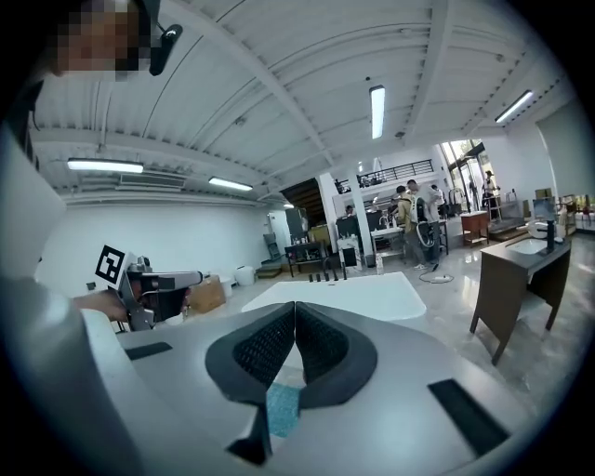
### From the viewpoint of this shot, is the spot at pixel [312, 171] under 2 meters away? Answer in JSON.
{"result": false}

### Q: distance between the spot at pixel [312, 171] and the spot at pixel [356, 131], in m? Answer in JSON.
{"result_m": 1.63}

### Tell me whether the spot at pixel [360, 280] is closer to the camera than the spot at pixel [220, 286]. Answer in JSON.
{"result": true}

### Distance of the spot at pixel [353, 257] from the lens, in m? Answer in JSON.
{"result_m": 3.05}

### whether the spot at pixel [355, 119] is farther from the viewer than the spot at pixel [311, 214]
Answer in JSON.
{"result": false}

